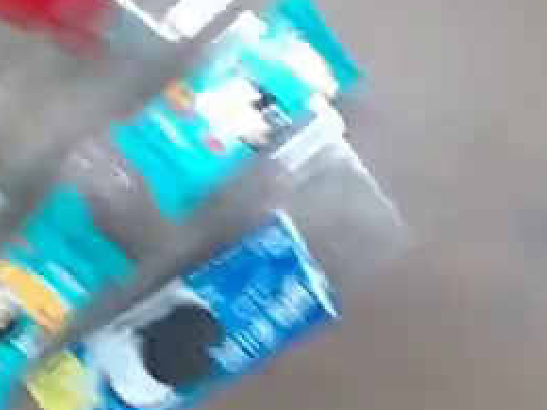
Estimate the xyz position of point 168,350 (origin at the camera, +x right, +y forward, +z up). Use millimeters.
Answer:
(-60, 452, -83)

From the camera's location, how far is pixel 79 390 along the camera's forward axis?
455mm

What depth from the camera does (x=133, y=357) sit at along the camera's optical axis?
0.453 metres

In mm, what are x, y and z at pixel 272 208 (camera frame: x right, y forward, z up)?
(-1, 531, -2)

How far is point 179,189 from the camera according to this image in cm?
41.0

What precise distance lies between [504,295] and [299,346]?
0.459 feet

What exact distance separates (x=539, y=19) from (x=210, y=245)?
0.254 metres

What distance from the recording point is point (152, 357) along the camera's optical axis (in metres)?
0.452

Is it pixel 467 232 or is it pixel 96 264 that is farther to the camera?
pixel 467 232

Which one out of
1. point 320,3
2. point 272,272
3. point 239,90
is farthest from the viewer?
point 320,3

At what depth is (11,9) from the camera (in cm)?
26.3

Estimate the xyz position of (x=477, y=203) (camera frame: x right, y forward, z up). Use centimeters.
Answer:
(13.3, 52.8, 0.0)

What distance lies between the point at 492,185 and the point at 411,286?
0.085 m

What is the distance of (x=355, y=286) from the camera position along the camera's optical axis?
53.4 cm

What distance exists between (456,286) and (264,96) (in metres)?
0.214

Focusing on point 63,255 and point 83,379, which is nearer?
point 63,255

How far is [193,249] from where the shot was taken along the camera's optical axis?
48.4 centimetres

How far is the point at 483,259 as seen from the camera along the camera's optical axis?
532 millimetres

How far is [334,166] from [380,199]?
0.037 meters

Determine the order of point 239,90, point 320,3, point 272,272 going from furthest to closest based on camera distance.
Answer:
point 320,3, point 272,272, point 239,90

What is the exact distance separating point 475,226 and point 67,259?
0.268m

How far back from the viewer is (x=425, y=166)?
0.526 m

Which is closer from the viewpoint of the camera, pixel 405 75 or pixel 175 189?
pixel 175 189
